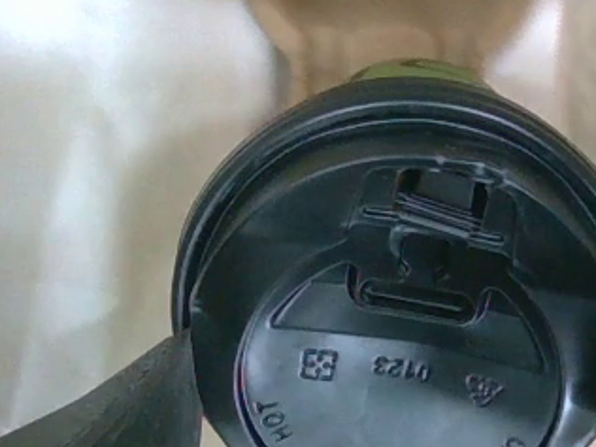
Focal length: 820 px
How much distance lies between the spot at x=559, y=176 and the spot at x=272, y=195, point to point? (Unit: inches) -> 1.9
How much distance lies between the spot at x=165, y=400 and the spot at x=359, y=148, point to point? (Unit: inches) -> 1.9
How much distance lies between the spot at x=187, y=385 and the spot at x=306, y=174, point to point? (Unit: inches) -> 1.5
Estimate depth: the spot at x=359, y=148. (Unit: inches) -> 5.2
Looking at this photo, what's the depth of the spot at x=272, y=195? (Unit: inches) -> 5.2
How far does the spot at x=559, y=176 lie from the point of view of this shot? (Unit: inches) -> 5.2
